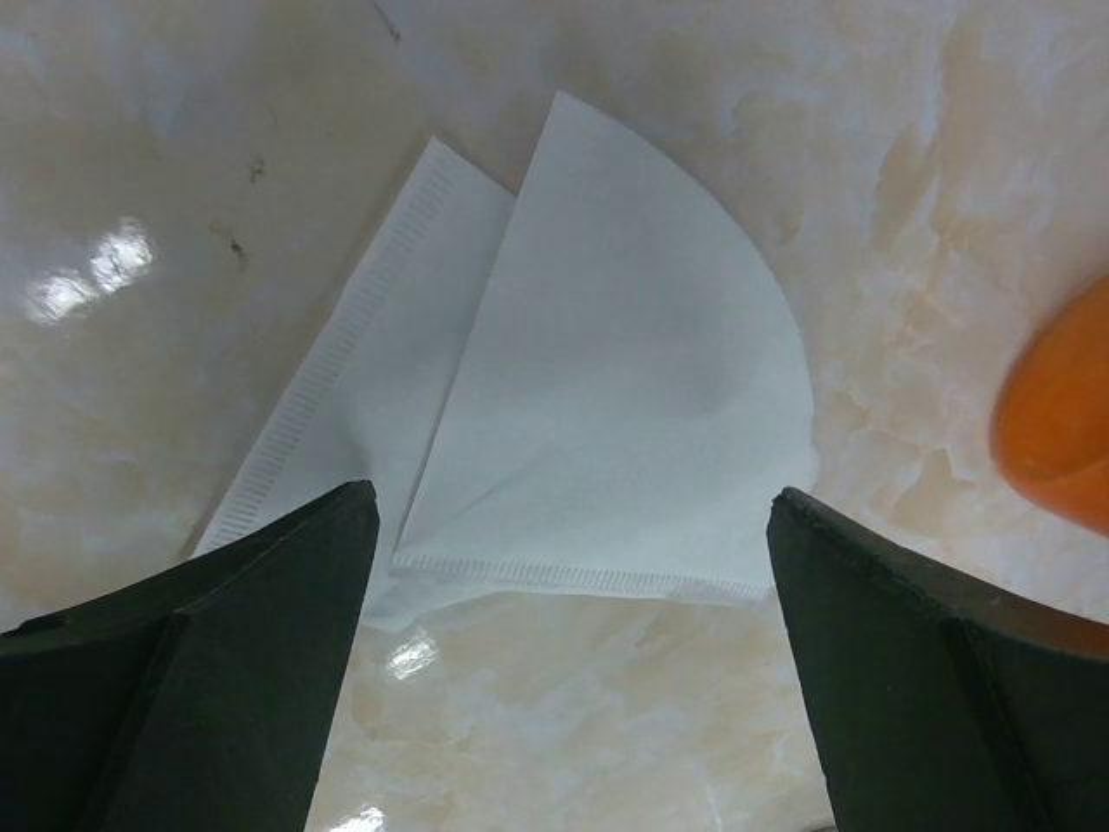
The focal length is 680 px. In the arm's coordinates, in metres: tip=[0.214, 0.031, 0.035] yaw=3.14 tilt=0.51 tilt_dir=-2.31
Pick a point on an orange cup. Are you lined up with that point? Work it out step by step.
Orange cup: pixel (1052, 406)
Where the gripper would land: (537, 453)
Error right in the image ~ 0.152 m
Error up in the image ~ -0.006 m, ignoring height (the point only appears above the landing spot because of the viewpoint)
Image right, in the arm's axes = (cos(yaw), sin(yaw)) = (cos(3.14), sin(3.14)) = (-1.000, 0.002)
Image up, in the arm's axes = (-sin(yaw), cos(yaw)) = (-0.002, -1.000)
Move = error right * image right + error up * image up = 0.152 * (-1.000, 0.002) + (-0.006) * (-0.002, -1.000) = (-0.152, 0.006) m
Target = tip + move = (0.214, 0.031) + (-0.152, 0.006) = (0.062, 0.037) m
Length of the move = sqrt((-0.152)**2 + 0.006**2) = 0.152 m
Lined up (within 0.02 m)? 0.152 >= 0.02, so no
